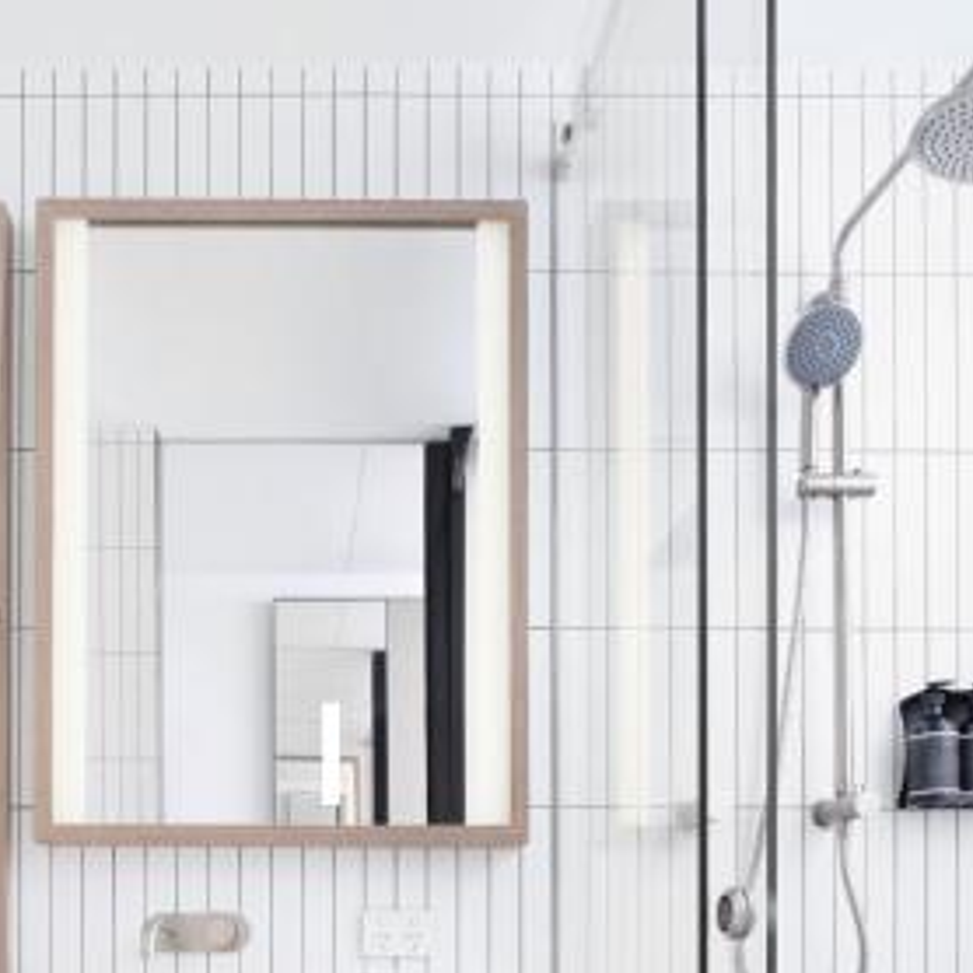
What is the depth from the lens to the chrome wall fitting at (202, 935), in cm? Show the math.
Edges: (141, 932), (250, 932)
Physical span across the view ≈ 14.9 cm
Apparent span = 250 − 141 = 109 px
Focal length ≈ 1930 px
Depth = focal length × physical span ÷ apparent span = 1930 × 14.9 ÷ 109 = 263.8 cm
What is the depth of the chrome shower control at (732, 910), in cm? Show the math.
Edges: (735, 885), (735, 942)
Physical span across the view ≈ 5.0 cm
Apparent span = 942 − 885 = 57 px
Depth = focal length × physical span ÷ apparent span = 1930 × 5.0 ÷ 57 = 169.3 cm
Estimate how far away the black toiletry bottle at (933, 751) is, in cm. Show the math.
Edges: (929, 683), (930, 804)
Physical span across the view ≈ 16.3 cm
Apparent span = √((930 − 929)² + (804 − 683)²) = 121 px
Depth = focal length × physical span ÷ apparent span = 1930 × 16.3 ÷ 121 = 260.0 cm
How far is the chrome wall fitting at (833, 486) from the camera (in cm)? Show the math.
Edges: (796, 485), (879, 484)
Physical span across the view ≈ 10.7 cm
Apparent span = √((879 − 796)² + (485 − 484)²) = 83 px
Depth = focal length × physical span ÷ apparent span = 1930 × 10.7 ÷ 83 = 248.8 cm
